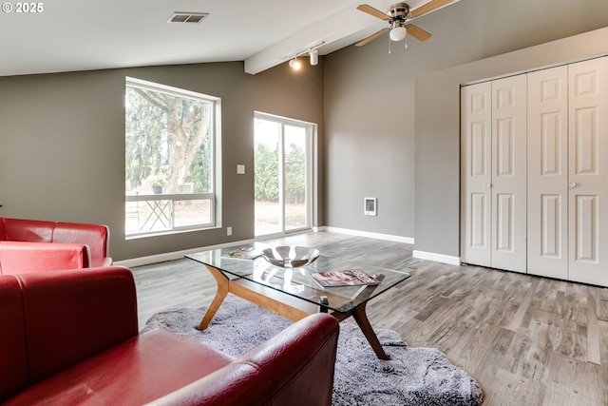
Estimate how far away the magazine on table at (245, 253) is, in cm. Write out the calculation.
Edges: (226, 254), (262, 254)
True size ~ 26.9 cm
Apparent size = 262 - 226 = 36 px
Focal length ~ 300 px
Distance from the camera = focal length * true size / apparent size = 300 * 26.9 / 36 = 224.2 cm
